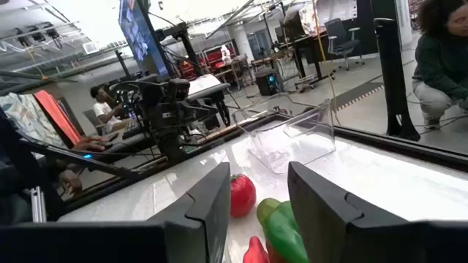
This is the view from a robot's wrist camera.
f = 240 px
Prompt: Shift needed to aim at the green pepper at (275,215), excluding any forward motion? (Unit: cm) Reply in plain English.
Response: For the TCP to aim directly at the green pepper at (275,215), the required in-plane correction is 3.5 centimeters right and 12.6 centimeters down.

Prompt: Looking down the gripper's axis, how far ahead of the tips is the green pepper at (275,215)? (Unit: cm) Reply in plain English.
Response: Only counting the approach direction, the green pepper at (275,215) is forward of the fingertip plane by 12.1 centimeters.

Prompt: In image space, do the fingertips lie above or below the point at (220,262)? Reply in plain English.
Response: The fingertips appear above the point at (220,262) in the picture.

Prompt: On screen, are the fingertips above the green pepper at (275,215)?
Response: Yes.

